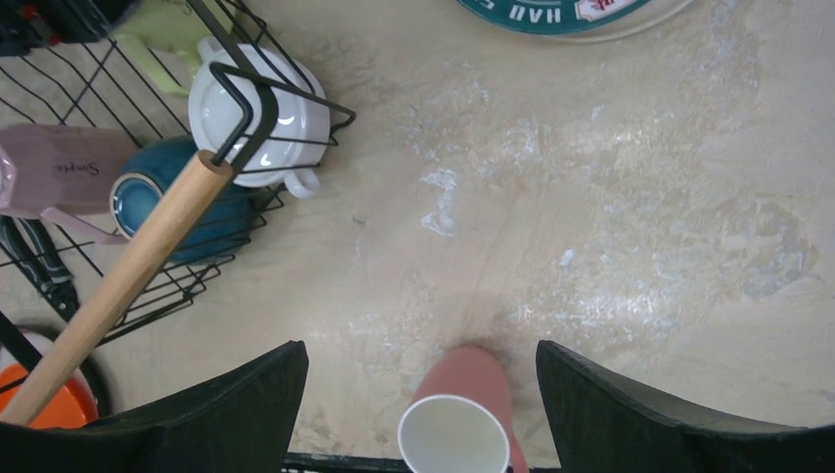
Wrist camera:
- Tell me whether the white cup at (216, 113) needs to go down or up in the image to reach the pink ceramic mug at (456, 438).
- Down.
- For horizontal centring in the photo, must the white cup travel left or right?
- Right.
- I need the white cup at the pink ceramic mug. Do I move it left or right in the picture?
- Right.
